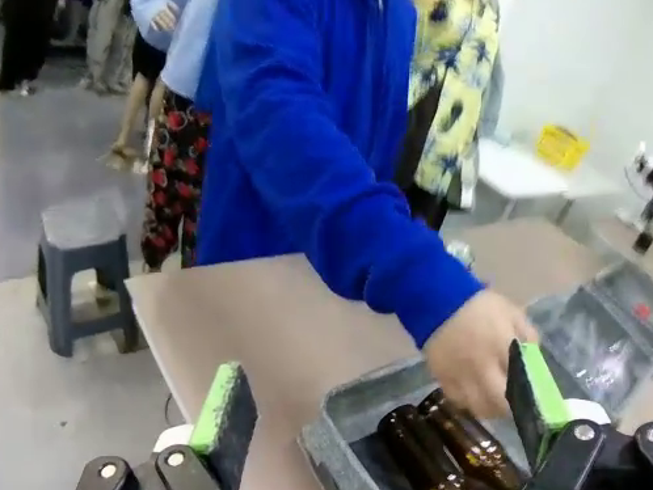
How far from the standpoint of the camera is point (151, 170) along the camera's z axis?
4.571ft

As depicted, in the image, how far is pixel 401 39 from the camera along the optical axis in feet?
2.383

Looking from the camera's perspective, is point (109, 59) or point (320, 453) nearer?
point (320, 453)

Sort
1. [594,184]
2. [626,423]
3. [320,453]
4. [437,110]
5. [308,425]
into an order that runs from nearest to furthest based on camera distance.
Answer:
[320,453] < [308,425] < [626,423] < [437,110] < [594,184]

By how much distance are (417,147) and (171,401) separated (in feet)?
3.383

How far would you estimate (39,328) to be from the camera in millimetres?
1390

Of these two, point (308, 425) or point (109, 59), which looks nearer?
point (308, 425)

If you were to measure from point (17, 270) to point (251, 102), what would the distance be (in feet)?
5.053

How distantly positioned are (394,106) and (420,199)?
47.2cm

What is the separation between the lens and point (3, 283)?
146.8 cm

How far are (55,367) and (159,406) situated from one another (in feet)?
1.181

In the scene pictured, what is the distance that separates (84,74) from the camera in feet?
10.854

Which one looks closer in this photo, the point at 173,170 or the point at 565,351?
the point at 565,351

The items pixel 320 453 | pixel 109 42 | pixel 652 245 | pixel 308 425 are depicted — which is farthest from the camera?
pixel 109 42

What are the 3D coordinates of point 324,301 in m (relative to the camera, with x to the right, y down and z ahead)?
(-0.003, 0.084, 0.703)

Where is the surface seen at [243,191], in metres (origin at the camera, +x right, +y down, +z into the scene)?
(-0.127, -0.080, 0.715)

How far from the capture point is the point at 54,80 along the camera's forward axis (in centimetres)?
305.8

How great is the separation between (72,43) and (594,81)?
4.099 m

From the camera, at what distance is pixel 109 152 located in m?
2.478

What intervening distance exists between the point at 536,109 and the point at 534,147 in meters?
0.310

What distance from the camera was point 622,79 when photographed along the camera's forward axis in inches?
111.25

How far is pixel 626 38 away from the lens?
8.633ft

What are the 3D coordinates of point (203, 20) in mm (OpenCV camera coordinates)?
(-329, -585, 1128)
